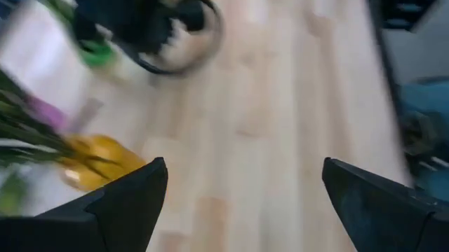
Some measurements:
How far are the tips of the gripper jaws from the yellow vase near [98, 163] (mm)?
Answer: Around 187mm, I'd say.
